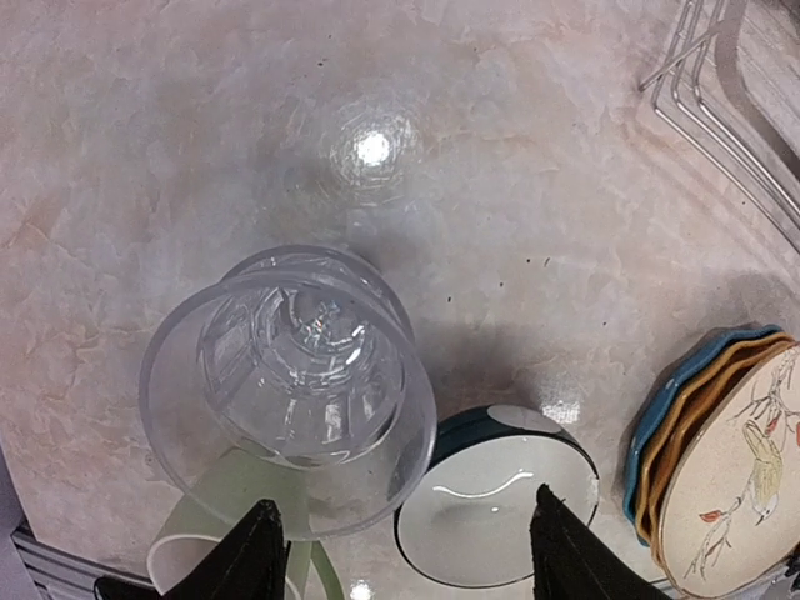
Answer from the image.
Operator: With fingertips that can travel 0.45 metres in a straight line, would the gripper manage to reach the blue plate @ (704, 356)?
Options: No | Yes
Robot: Yes
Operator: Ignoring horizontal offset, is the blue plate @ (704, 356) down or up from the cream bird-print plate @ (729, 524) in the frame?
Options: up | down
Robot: up
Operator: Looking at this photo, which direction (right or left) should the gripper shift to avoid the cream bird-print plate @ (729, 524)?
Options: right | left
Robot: left
